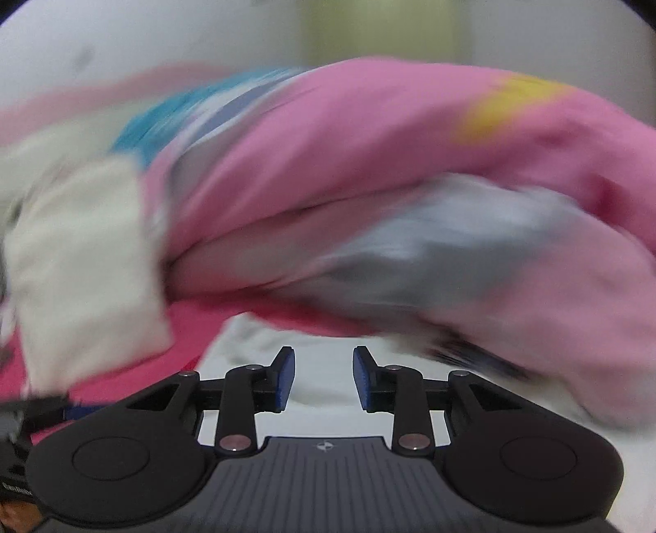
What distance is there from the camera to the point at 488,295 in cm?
22.8

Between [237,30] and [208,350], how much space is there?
171.1 centimetres

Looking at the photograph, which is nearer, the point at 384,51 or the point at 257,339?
the point at 257,339

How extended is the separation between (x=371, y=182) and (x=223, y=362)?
0.223 meters

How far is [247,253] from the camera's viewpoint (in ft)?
1.122

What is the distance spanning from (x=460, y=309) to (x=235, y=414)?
9.15 inches

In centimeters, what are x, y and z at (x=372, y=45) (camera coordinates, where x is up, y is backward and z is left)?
(149.7, -152.0, -28.9)

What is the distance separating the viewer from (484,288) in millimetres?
227

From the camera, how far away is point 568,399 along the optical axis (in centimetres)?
19.2

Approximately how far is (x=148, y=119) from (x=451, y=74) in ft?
2.089

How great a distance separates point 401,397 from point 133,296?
33.9cm

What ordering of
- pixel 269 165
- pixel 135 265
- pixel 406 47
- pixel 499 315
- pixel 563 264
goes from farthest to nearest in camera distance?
pixel 406 47
pixel 135 265
pixel 269 165
pixel 499 315
pixel 563 264

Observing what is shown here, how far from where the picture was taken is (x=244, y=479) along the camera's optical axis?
4.4 centimetres

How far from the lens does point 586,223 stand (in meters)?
0.177

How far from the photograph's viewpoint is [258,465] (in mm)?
48

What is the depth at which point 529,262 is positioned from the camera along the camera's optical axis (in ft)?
0.655

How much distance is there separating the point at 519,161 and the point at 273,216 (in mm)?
250

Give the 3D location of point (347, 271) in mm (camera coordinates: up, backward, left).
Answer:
(9, -301, -21)

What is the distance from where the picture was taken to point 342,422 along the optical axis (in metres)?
0.228

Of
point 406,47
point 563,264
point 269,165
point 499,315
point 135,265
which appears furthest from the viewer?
point 406,47

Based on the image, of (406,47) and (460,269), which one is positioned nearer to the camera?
(460,269)

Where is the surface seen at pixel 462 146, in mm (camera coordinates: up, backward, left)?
(112, -221, -114)
